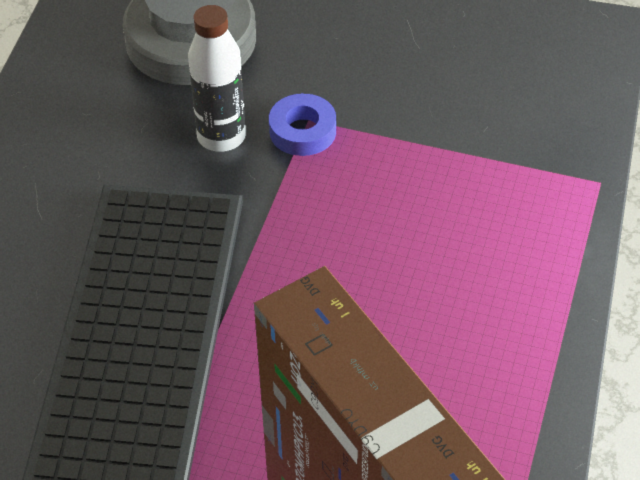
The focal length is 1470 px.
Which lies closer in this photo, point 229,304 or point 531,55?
point 229,304

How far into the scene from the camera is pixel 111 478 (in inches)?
45.47

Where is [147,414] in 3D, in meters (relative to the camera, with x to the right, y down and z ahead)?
(-0.140, 0.142, 1.192)

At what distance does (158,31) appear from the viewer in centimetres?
145.0

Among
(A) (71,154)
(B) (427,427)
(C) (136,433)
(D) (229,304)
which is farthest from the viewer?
(A) (71,154)

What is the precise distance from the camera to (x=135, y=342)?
1.241 meters

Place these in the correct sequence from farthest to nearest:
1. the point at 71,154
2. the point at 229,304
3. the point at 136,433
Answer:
the point at 71,154 > the point at 229,304 > the point at 136,433

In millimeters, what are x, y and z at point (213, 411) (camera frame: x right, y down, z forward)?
(-88, 142, 1213)

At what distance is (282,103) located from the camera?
1411mm

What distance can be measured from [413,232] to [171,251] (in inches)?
8.66

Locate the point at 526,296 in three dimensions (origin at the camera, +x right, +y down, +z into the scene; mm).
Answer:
(181, 50, 1285)

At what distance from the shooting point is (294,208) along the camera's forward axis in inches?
53.23

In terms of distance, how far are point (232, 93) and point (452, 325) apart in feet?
0.975

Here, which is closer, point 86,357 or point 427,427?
point 427,427

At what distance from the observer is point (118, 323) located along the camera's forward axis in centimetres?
125.4

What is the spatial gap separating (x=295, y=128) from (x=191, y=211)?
0.151 metres

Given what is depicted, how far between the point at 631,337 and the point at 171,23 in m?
1.133

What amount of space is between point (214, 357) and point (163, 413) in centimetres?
7.8

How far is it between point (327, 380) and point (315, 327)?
41mm

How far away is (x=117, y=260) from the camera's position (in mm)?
1294

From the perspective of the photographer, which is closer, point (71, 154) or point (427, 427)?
point (427, 427)

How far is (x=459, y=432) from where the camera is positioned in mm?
871

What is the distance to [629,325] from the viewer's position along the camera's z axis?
7.577 ft
